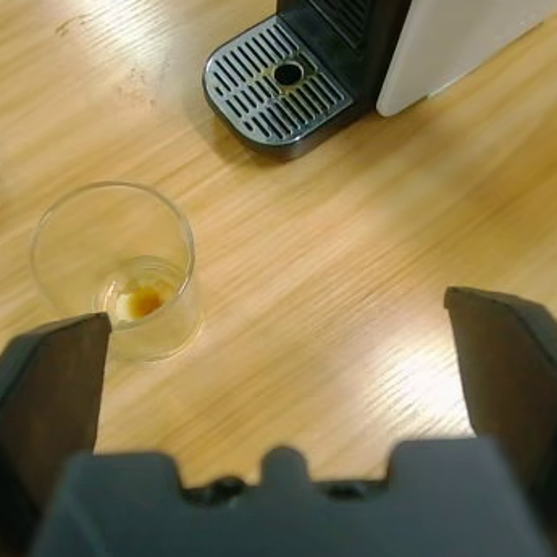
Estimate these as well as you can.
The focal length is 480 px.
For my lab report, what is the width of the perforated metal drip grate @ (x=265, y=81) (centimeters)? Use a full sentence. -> The perforated metal drip grate @ (x=265, y=81) is roughly 8.1cm across.
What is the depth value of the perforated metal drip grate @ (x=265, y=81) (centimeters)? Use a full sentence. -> The camera sees the perforated metal drip grate @ (x=265, y=81) at a depth of 30.6cm.
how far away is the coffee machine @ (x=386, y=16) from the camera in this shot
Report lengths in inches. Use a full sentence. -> The coffee machine @ (x=386, y=16) appears at a camera distance of 9.8in.
